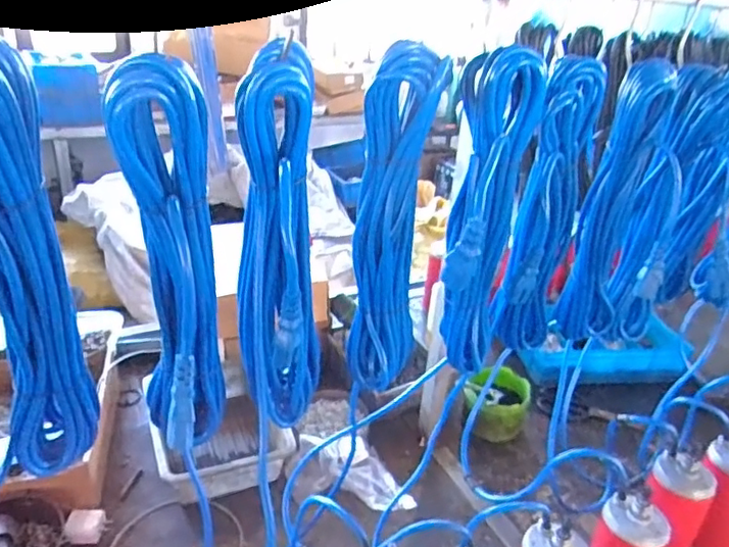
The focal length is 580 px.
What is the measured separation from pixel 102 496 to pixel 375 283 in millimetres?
598

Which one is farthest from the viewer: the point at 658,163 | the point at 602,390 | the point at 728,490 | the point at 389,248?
the point at 602,390

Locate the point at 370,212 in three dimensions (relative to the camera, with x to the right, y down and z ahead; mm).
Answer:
(5, -57, 539)

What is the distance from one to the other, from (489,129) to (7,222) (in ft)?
1.27

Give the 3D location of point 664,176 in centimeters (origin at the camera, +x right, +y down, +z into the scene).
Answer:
(35.5, -11.5, 68.4)

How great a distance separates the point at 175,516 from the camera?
2.749ft

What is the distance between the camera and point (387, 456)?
1016 mm

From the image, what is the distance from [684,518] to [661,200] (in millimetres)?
446

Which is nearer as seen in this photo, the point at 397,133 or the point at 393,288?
the point at 397,133

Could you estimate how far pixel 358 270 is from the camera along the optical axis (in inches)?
22.60

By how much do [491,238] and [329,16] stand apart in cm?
41.5

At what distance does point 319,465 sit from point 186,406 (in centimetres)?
54.1

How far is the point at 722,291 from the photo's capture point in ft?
2.77

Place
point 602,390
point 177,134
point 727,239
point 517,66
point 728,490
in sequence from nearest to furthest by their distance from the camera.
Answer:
point 177,134
point 517,66
point 727,239
point 728,490
point 602,390

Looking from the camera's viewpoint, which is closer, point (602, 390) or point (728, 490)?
point (728, 490)

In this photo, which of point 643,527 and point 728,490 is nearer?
point 643,527

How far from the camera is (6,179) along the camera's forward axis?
1.223ft

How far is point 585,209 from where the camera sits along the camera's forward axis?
68.1 centimetres

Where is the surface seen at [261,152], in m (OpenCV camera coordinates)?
(-0.078, -0.091, 0.437)

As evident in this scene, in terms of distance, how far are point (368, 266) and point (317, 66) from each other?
383mm

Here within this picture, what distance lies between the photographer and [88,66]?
0.92 meters

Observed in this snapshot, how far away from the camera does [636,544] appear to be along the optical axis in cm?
66.8

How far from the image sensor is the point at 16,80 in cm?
36.8
